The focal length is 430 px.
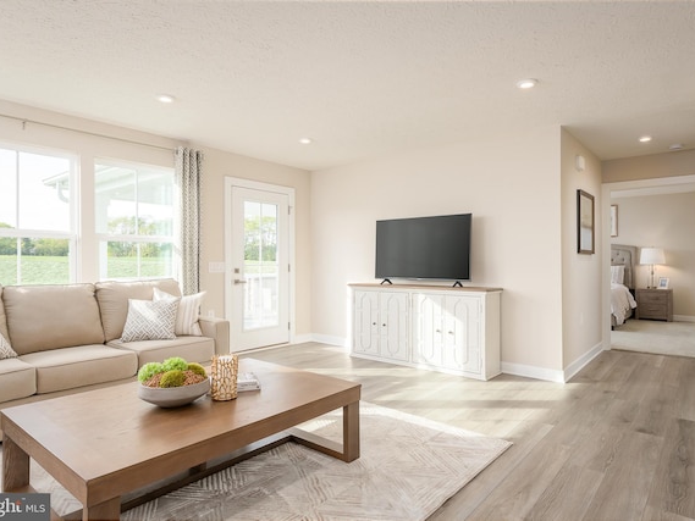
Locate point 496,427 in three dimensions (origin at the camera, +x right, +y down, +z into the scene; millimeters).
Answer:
(1013, 1135, 2904)

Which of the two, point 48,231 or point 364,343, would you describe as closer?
point 48,231

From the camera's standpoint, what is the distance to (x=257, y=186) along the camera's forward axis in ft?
18.1

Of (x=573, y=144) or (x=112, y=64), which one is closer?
(x=112, y=64)

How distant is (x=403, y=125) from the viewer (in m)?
4.13

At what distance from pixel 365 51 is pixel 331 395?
2053 millimetres

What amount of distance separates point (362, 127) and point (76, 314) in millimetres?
2976

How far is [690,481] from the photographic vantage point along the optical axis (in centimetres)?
218

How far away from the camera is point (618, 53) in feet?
8.65

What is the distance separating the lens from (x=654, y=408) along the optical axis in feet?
10.7

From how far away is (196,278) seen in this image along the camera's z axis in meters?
4.72

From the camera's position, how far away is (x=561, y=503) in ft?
6.52

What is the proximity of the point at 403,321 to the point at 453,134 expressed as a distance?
6.72ft

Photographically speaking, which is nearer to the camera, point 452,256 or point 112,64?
point 112,64

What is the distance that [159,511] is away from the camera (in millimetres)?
1960

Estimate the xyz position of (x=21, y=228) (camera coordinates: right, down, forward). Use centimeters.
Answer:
(-276, -27, 371)

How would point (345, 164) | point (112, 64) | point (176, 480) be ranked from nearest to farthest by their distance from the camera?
point (176, 480) → point (112, 64) → point (345, 164)

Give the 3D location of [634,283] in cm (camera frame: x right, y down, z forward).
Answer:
(553, 45, 818)

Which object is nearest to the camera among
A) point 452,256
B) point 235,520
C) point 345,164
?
point 235,520

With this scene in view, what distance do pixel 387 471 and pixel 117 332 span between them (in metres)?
2.62

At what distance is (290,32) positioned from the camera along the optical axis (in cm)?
246

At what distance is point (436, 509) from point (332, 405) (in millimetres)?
683

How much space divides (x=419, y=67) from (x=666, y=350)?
16.0 feet
